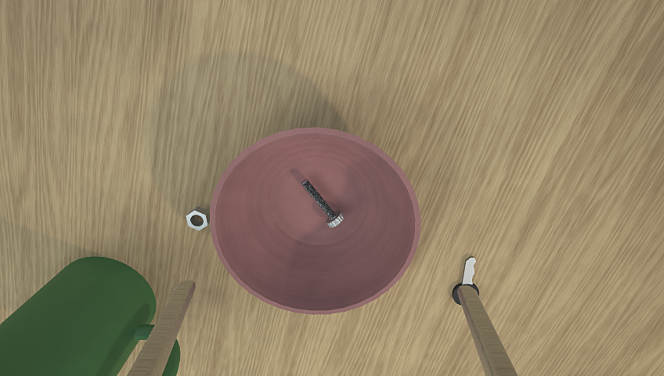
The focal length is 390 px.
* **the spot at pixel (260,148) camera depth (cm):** 20
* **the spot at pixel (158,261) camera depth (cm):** 27
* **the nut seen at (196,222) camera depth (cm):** 26
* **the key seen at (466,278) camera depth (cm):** 27
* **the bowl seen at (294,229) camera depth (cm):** 26
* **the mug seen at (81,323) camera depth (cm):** 22
